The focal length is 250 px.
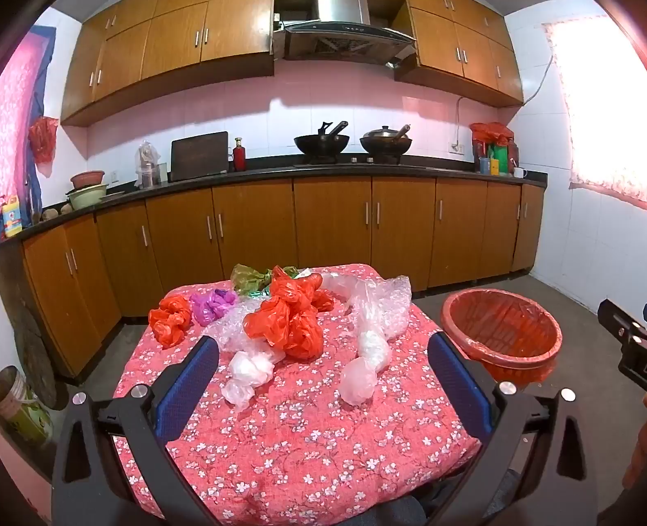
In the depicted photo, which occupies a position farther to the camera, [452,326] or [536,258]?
[536,258]

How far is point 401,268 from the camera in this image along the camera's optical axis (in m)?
1.363

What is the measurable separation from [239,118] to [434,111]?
4.846ft

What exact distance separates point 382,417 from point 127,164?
6.945ft

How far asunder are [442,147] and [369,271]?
1649 mm

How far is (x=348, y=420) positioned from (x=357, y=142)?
1.722 metres

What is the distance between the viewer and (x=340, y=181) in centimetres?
114.4

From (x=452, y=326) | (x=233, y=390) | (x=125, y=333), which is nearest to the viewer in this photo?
(x=233, y=390)

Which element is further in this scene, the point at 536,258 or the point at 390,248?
the point at 536,258

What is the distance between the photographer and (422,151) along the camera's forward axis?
5.593 feet

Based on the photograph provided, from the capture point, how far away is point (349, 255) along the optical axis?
128.1 cm

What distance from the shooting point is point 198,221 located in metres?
1.088

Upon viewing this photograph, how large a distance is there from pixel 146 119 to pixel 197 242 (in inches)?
47.04

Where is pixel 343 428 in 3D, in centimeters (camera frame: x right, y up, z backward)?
(2.3, -18.6, -24.0)

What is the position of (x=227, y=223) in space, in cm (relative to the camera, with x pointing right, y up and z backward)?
(-45.4, 18.6, -111.9)

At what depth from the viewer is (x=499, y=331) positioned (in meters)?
0.510

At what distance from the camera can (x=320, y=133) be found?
1.275 meters

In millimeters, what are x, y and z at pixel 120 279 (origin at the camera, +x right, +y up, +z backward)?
(-1161, -94, -1097)

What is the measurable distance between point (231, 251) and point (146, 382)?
3.058 feet

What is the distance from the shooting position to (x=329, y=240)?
1.235 meters

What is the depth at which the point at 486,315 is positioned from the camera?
0.526 m

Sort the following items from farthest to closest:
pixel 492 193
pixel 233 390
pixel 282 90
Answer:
pixel 282 90
pixel 492 193
pixel 233 390

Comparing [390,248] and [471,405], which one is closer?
[471,405]
